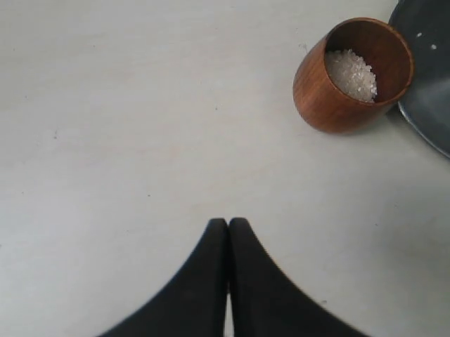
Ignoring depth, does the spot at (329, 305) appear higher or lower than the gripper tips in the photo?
lower
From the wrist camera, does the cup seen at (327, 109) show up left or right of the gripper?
right
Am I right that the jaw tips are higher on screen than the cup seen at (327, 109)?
no
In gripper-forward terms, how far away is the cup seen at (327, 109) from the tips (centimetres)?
approximately 14.6 centimetres
